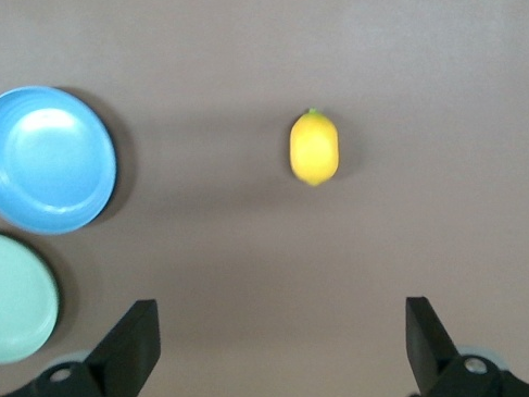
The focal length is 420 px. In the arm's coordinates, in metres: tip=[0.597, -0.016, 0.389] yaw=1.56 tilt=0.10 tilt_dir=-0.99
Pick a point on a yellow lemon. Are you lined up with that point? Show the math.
Yellow lemon: pixel (314, 154)
Spot straight below the gripper: (322, 154)
Offset right in the picture: about -0.008 m
Offset up in the picture: about -0.001 m
Picture right, in the arm's axes = (cos(yaw), sin(yaw)) = (cos(1.56), sin(1.56)) = (0.011, 1.000)
Picture up, in the arm's axes = (-sin(yaw), cos(yaw)) = (-1.000, 0.011)
Move = offset right * picture right + offset up * picture up = -0.008 * (0.011, 1.000) + (-0.001) * (-1.000, 0.011) = (0.001, -0.008) m
Target = tip + move = (0.597, -0.016) + (0.001, -0.008) = (0.598, -0.024) m
Distance to move = sqrt(0.001^2 + (-0.008)^2) = 0.008 m
Lined up (within 0.02 m)? 0.008 < 0.02, so yes
